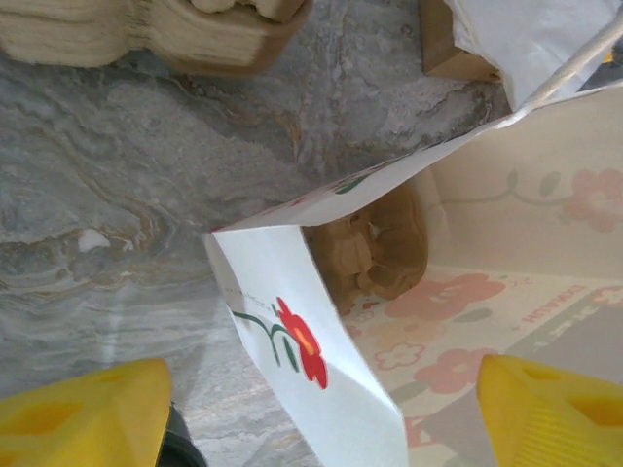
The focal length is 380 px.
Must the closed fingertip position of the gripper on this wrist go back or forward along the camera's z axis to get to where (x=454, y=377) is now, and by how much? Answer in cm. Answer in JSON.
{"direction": "forward", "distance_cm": 10.4}

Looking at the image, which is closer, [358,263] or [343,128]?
[358,263]

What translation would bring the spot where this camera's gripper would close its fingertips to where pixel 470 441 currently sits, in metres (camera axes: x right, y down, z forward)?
(0.061, 0.048, 0.059)

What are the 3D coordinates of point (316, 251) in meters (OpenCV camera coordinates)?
(0.000, 0.014, 0.315)

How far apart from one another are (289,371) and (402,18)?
389mm

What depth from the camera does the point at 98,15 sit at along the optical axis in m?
0.213

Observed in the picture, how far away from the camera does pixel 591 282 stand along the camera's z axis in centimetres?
23.4

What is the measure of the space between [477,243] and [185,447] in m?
0.269

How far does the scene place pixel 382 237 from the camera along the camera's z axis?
39.1cm

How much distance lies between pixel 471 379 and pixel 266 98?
0.288 m

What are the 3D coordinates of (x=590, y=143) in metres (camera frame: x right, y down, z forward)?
(0.156, -0.052, 0.215)

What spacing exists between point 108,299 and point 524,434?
0.314 meters

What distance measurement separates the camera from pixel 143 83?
1.041 ft

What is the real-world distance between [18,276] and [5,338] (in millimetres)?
46

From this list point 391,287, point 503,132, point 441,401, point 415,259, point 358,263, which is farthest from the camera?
point 415,259

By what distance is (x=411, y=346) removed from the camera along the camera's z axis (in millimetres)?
244

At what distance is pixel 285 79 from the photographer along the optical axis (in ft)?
1.192

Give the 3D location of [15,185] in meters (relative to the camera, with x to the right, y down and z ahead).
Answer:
(-0.227, -0.037, 0.284)

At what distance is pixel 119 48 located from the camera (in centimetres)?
26.2

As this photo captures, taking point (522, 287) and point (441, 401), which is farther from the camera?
point (522, 287)

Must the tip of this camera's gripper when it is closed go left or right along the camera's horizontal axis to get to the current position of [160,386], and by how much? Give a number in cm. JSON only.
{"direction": "left", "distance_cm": 3.8}

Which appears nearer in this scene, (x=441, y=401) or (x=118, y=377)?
(x=118, y=377)

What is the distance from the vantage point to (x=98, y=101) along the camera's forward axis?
1.000ft

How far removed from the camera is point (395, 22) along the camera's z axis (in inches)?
16.09

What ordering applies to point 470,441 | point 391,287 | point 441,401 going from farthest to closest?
point 391,287 > point 441,401 > point 470,441

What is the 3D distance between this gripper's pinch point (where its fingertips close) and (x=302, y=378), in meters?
0.088

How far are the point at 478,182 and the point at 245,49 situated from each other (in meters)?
0.202
